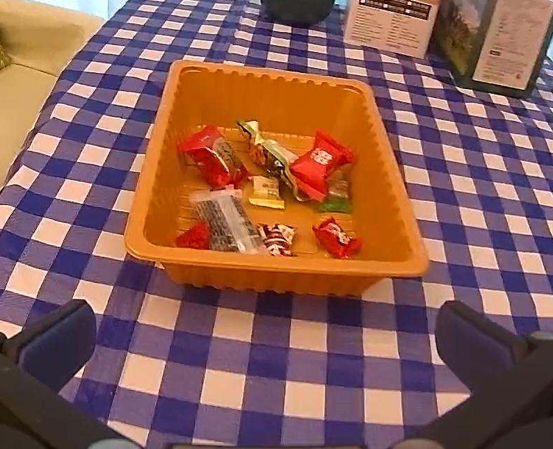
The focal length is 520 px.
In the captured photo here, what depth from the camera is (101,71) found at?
60.2 cm

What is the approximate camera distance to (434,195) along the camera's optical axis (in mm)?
530

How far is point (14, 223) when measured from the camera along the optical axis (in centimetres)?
41.0

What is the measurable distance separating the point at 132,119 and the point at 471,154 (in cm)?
39.7

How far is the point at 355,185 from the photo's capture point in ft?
1.621

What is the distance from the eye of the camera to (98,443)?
0.063 m

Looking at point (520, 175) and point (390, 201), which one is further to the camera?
point (520, 175)

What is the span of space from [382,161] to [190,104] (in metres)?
0.210

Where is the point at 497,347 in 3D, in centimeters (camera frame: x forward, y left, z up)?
(10.3, -4.7, -2.7)

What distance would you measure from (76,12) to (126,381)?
1084 mm

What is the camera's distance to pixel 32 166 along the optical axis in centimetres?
46.5

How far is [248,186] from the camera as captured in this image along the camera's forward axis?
493mm

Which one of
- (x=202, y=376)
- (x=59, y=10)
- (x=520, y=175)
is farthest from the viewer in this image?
(x=59, y=10)

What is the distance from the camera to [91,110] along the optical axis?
0.540 meters

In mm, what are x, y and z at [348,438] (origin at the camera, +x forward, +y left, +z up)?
(329, -49, -146)

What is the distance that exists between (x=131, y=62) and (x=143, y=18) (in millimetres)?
153

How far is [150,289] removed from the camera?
39.2cm

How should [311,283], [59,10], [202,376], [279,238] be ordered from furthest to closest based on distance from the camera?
[59,10] → [279,238] → [311,283] → [202,376]

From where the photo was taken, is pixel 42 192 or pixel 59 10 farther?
pixel 59 10

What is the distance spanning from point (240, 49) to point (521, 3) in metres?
0.405

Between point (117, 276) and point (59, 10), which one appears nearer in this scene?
point (117, 276)

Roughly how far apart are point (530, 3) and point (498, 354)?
2.254ft

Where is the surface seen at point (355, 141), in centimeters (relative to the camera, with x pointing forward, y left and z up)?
(52.0, -8.1, 8.4)
